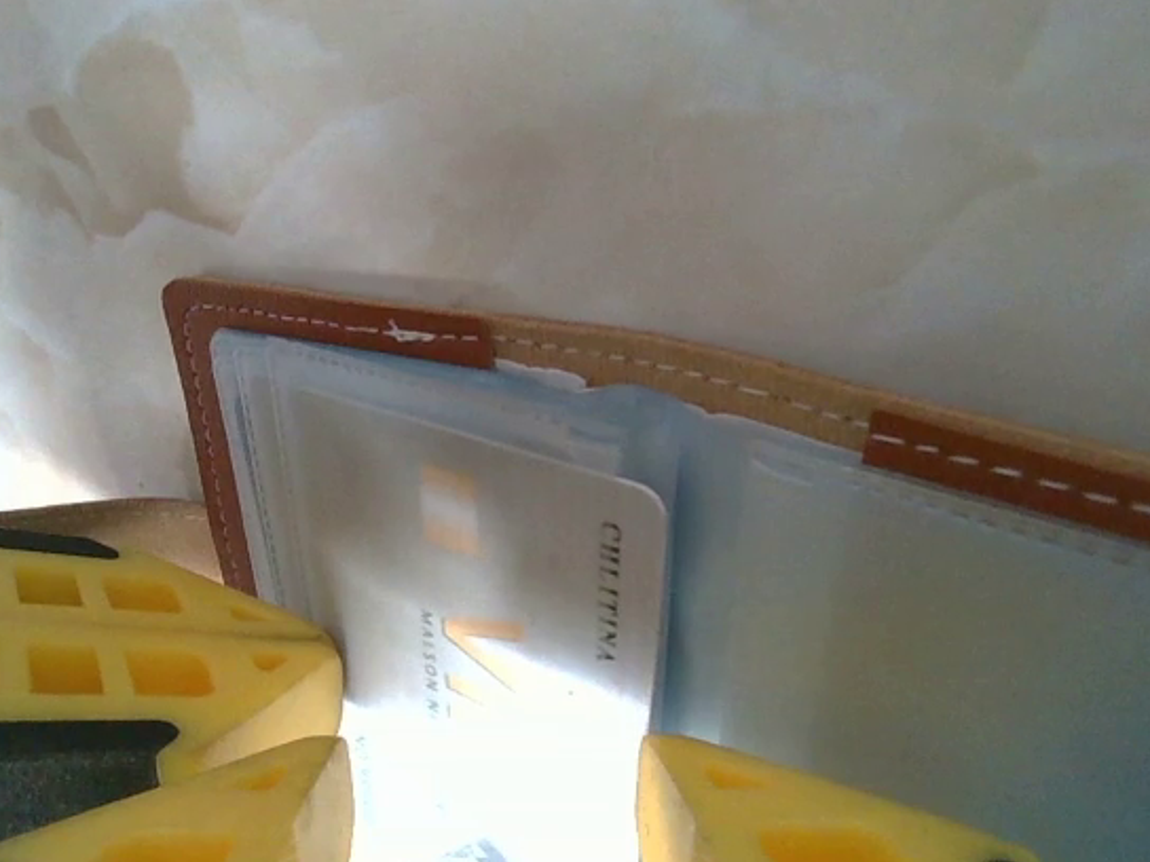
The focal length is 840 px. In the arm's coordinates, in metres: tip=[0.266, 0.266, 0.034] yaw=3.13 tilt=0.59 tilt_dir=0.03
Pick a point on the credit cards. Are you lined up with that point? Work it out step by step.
Credit cards: at (470, 558)
Spot straight below the gripper: (550, 710)
Offset right in the image ~ -0.013 m
Offset up in the image ~ 0.016 m
Image right, in the arm's axes = (cos(yaw), sin(yaw)) = (cos(3.13), sin(3.13)) = (-1.000, 0.012)
Image up, in the arm's axes = (-sin(yaw), cos(yaw)) = (-0.012, -1.000)
Move = offset right * image right + offset up * image up = -0.013 * (-1.000, 0.012) + 0.016 * (-0.012, -1.000) = (0.013, -0.016) m
New position = tip + move = (0.266, 0.266) + (0.013, -0.016) = (0.279, 0.250) m
Length of the move = sqrt(0.013**2 + (-0.016)**2) = 0.021 m
Lined up (within 0.02 m)? 0.021 >= 0.02, so no
